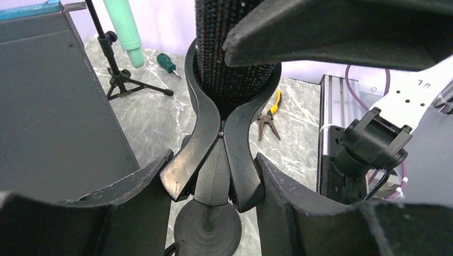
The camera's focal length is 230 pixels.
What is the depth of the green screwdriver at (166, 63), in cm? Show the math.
True size ~ 8.9 cm
Endpoints: (158, 55), (181, 78)
Size in the image = sqrt((181 - 158)**2 + (78 - 55)**2) = 33 px
Depth = focal length * true size / size in the image = 230 * 8.9 / 33 = 62.0 cm
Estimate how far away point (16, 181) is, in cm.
26.0
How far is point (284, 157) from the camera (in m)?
0.475
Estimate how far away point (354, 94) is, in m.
0.591
